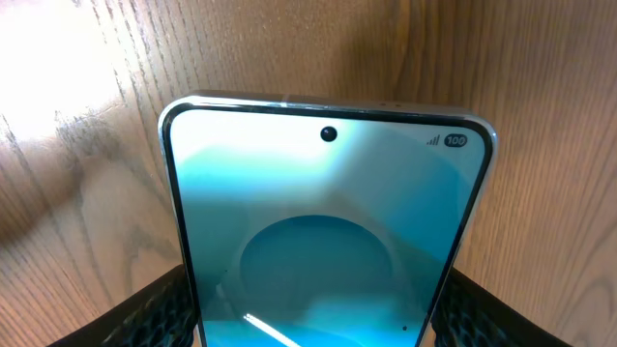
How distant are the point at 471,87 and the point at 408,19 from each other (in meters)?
0.074

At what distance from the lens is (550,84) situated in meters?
0.249

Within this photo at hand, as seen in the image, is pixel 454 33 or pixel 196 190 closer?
pixel 196 190

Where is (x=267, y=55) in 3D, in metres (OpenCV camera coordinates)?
(-0.027, -0.076, 0.204)

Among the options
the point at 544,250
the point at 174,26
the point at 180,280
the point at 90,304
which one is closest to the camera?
the point at 180,280

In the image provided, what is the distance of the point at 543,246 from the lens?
0.330m

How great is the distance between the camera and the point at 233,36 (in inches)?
7.70

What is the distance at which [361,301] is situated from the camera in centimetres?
8.8

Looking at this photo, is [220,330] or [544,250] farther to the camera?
[544,250]

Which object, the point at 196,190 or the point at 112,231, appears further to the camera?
the point at 112,231

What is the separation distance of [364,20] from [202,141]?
176mm

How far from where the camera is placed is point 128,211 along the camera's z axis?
23.4 cm

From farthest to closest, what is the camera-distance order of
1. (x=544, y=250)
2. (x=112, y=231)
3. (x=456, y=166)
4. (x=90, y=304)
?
(x=544, y=250), (x=90, y=304), (x=112, y=231), (x=456, y=166)

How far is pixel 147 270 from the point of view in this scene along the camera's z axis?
0.259m

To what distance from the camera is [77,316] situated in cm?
26.8

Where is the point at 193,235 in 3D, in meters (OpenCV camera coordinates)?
(-0.029, 0.015, 0.079)

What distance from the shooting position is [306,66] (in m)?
0.211

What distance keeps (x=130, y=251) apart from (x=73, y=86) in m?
0.129

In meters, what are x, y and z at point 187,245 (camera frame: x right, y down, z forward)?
(-0.031, 0.019, 0.080)

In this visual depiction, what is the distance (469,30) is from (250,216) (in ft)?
0.728

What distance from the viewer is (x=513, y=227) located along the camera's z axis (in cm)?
30.9

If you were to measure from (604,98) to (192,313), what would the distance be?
34.9 centimetres

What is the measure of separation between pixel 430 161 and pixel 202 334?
0.083m
